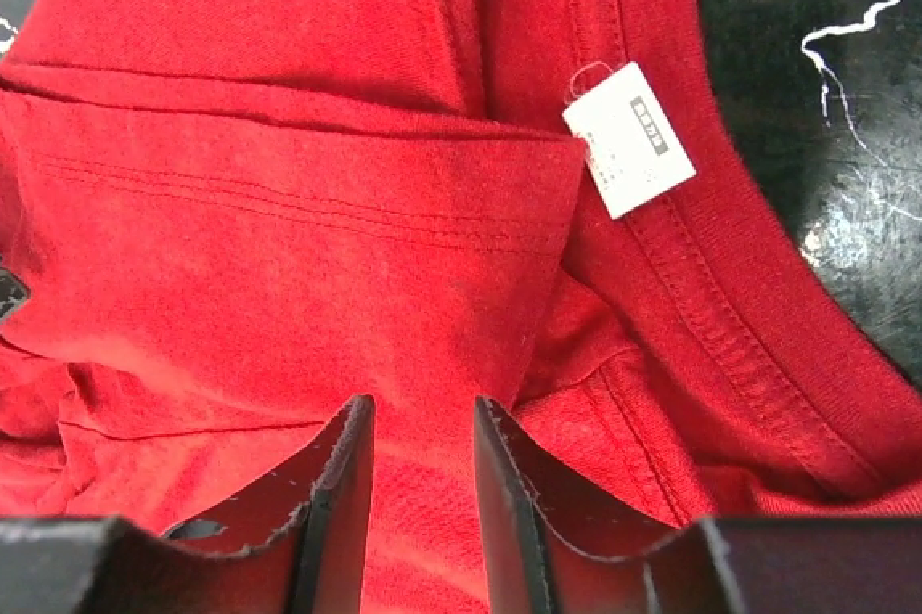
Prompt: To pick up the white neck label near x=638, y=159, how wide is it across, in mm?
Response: 17 mm

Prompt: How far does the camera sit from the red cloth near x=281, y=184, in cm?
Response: 16.6 cm

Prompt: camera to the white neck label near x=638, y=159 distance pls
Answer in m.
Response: 0.129 m

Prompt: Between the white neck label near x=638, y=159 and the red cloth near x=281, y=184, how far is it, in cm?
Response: 9.0 cm

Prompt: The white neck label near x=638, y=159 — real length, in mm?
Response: 25 mm

